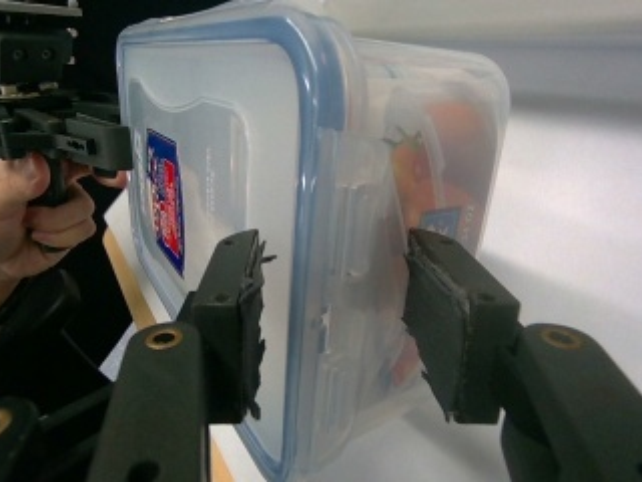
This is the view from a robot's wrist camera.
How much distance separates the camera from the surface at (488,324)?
7 centimetres.
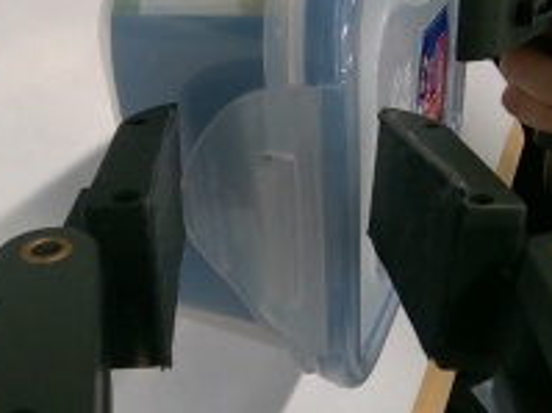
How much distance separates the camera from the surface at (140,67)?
13 centimetres.
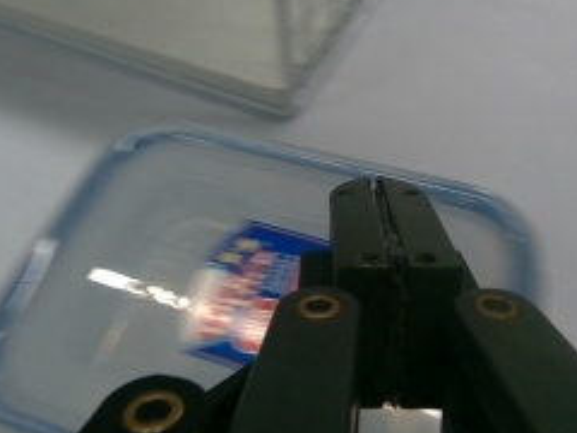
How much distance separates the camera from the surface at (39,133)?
24 centimetres.
